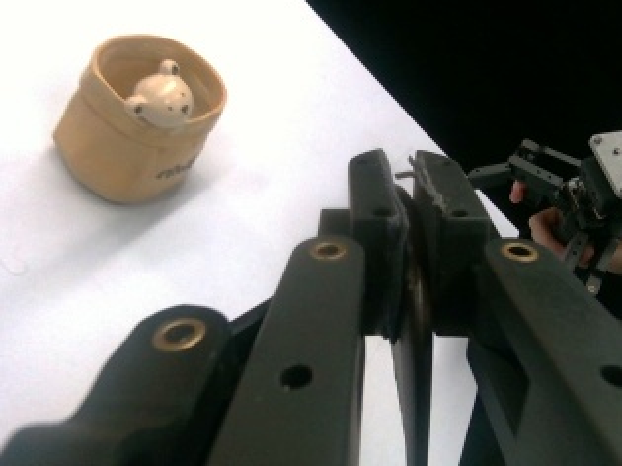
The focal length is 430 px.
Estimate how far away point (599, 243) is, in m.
0.343
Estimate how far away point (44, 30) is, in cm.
30.3
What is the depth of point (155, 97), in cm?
21.1
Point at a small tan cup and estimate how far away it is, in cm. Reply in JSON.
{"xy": [129, 156], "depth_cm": 24.3}
